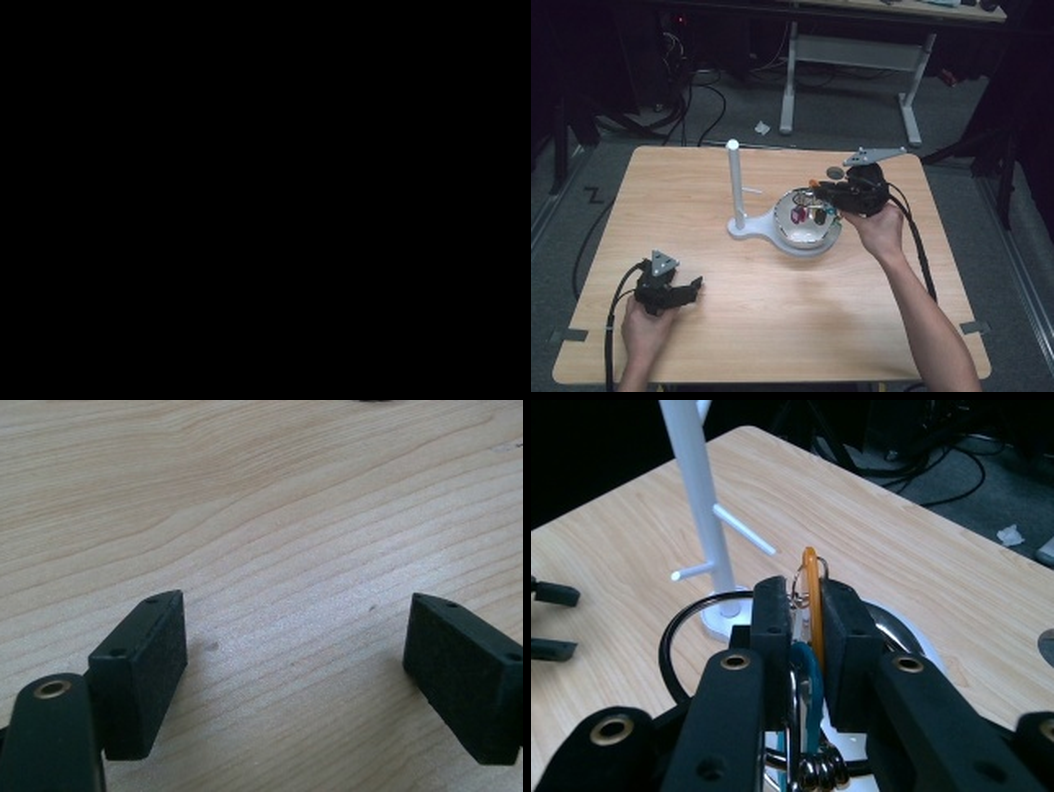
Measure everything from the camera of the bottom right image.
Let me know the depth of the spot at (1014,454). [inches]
65.2 inches.
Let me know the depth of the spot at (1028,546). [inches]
51.6 inches.
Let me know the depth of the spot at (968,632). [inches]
13.2 inches.
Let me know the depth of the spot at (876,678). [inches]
2.9 inches.
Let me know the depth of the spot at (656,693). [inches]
12.1 inches.
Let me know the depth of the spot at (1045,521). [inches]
54.5 inches.
